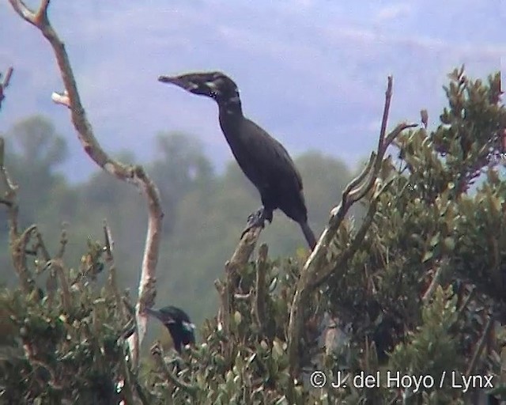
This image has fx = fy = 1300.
- real length of the dry stick near 321,250?
- Approx. 2.4 ft
- Need to know the nearer one: the dark bird in foliage near 253,151 or the dry stick near 321,250.
- The dry stick
- Distance of the dry stick near 321,250 relative to the dark bird in foliage near 253,151?
- Approx. 2.7 ft
